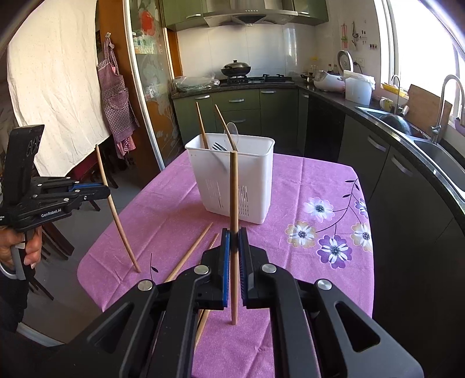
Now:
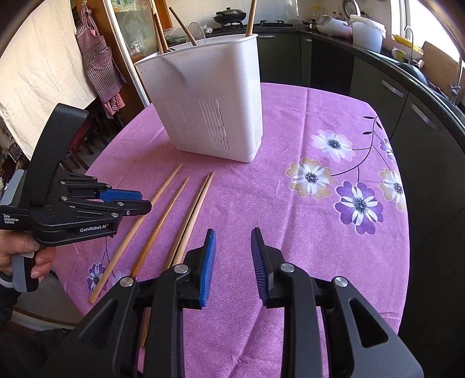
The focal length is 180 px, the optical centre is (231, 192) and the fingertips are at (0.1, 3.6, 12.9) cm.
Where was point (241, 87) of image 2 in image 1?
[262, 181]
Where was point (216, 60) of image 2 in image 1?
[250, 165]
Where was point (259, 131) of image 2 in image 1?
[268, 203]
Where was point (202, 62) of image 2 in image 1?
[241, 164]
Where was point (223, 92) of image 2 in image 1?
[251, 183]
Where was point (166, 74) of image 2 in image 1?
[212, 163]
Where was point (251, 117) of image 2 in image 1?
[266, 197]
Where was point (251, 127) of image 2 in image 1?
[265, 202]
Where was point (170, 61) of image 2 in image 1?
[218, 157]
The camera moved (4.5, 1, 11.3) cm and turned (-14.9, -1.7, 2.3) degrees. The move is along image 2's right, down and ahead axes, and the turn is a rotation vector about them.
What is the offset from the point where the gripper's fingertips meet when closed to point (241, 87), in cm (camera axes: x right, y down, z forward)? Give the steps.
Match in image 1: (262, 181)
Lens distortion: too large to triangulate
Depth ≈ 14.8 cm
Right of the camera ≈ 1.0 cm
Down from the camera ≈ -9.8 cm
Offset = (right, down, depth) − fingertips = (1.0, -9.8, 14.8) − (0.1, 3.6, 12.9) = (0.9, -13.4, 1.9) cm
Is that point where the fingertips would close? no
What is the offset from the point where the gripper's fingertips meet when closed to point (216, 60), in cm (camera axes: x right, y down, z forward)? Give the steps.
Match in image 1: (250, 165)
Lens distortion: too large to triangulate
Depth ≈ 12.7 cm
Right of the camera ≈ -1.3 cm
Down from the camera ≈ -11.6 cm
Offset = (right, down, depth) − fingertips = (-1.3, -11.6, 12.7) − (0.1, 3.6, 12.9) = (-1.4, -15.2, -0.2) cm
Is that point where the fingertips would close? no
